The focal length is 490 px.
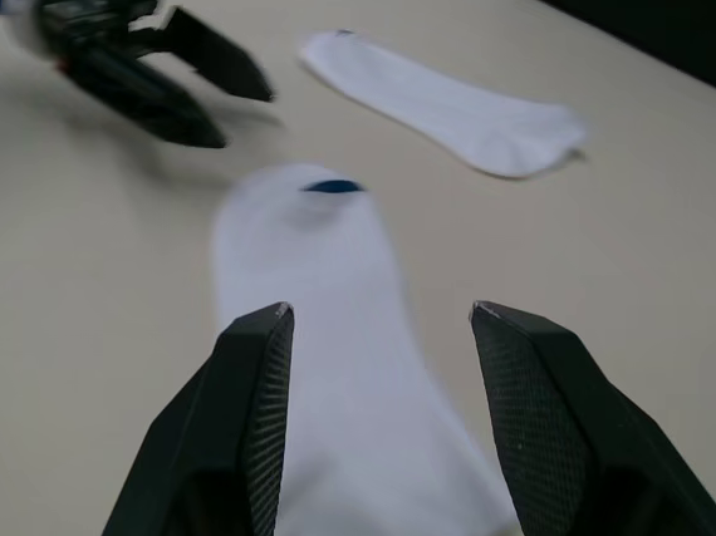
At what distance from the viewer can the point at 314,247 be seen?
214mm

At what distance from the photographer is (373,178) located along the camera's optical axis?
0.253 meters

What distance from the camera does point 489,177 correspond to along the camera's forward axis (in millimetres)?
269

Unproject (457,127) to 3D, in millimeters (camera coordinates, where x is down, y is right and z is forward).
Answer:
(-86, 61, 300)

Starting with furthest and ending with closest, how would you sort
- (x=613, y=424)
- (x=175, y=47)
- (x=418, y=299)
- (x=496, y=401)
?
(x=175, y=47), (x=418, y=299), (x=496, y=401), (x=613, y=424)

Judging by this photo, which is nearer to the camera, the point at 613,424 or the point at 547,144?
the point at 613,424

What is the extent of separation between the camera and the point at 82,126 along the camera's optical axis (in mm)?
246

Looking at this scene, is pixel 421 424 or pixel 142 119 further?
pixel 142 119

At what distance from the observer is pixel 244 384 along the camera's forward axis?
6.7cm

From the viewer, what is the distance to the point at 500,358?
8.8cm

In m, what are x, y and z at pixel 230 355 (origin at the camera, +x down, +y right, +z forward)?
(0.013, -0.019, 0.071)

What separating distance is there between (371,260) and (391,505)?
10.0 centimetres

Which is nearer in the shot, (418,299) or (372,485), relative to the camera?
(372,485)

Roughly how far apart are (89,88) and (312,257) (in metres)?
0.131

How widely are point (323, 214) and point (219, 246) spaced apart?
1.99 inches

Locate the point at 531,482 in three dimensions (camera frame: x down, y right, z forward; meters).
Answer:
(0.032, 0.026, 0.074)

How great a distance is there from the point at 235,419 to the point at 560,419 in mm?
42

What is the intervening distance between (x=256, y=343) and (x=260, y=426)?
0.013 meters

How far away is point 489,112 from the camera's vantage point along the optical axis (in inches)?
12.23

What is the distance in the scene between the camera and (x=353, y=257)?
0.213 metres

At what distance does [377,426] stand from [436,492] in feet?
0.089

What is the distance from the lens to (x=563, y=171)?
0.911 feet

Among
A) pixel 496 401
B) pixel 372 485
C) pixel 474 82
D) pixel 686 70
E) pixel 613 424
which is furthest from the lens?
pixel 686 70
